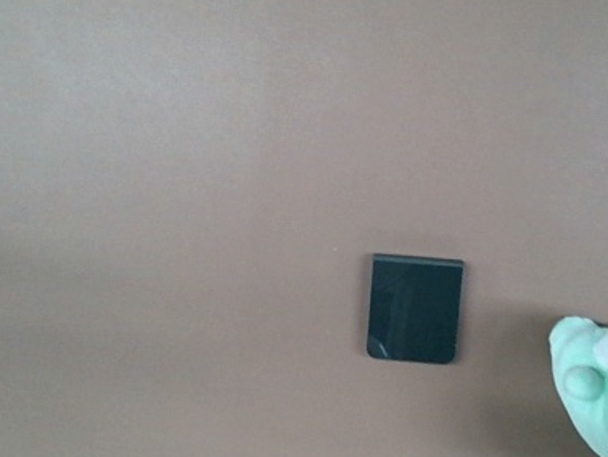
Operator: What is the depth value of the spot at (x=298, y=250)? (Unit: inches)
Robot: 20.1
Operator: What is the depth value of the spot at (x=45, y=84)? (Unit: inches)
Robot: 21.0
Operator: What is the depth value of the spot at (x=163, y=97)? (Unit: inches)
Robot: 20.3
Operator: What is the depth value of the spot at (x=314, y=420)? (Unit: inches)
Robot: 20.5
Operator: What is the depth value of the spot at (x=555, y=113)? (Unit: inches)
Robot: 18.3
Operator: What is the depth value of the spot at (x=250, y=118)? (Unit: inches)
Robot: 19.9
